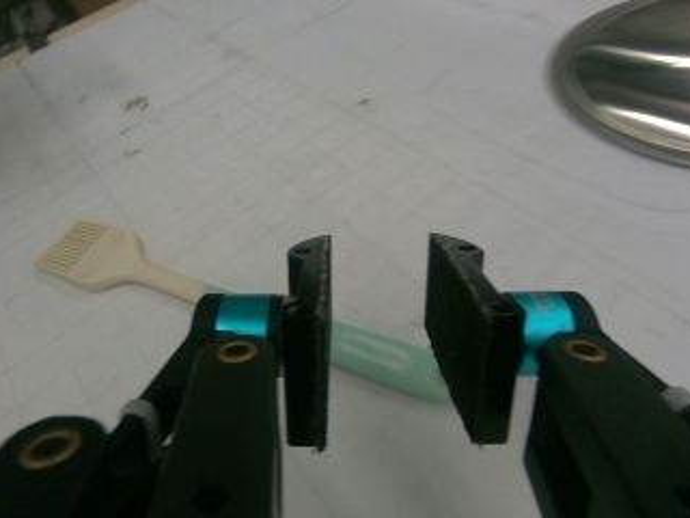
Q: Would you say the spot at (x=255, y=42) is behind the spot at (x=505, y=76), depth-wise, from the camera's view? Write 1 for yes and 0 for no.
A: 1
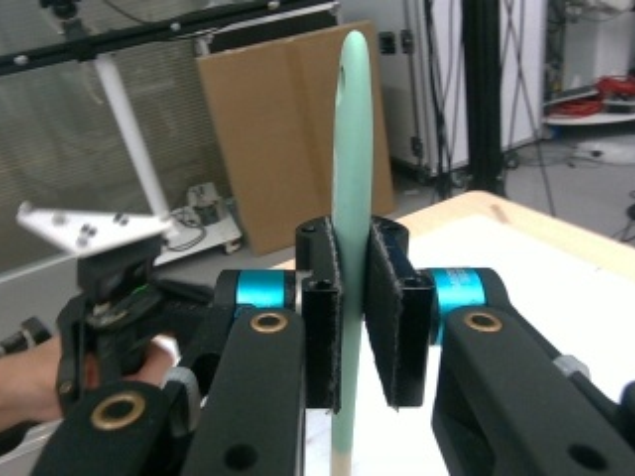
Q: Would you say the spot at (x=8, y=308) is behind the spot at (x=106, y=338), depth-wise, from the camera's view? Write 1 for yes and 0 for no.
A: 1
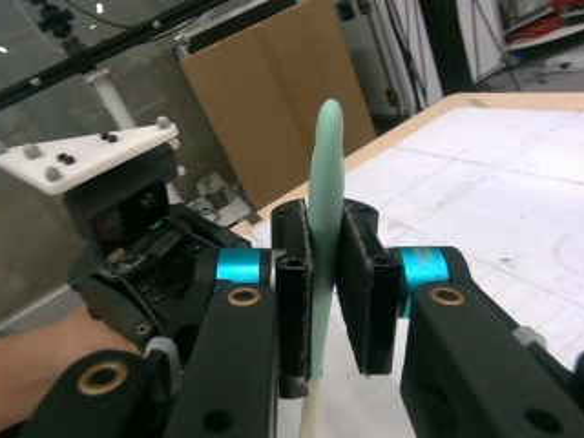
Q: Would you say the spot at (x=475, y=185) is behind the spot at (x=488, y=402), depth-wise, from the camera's view? Write 1 for yes and 0 for no.
A: 1
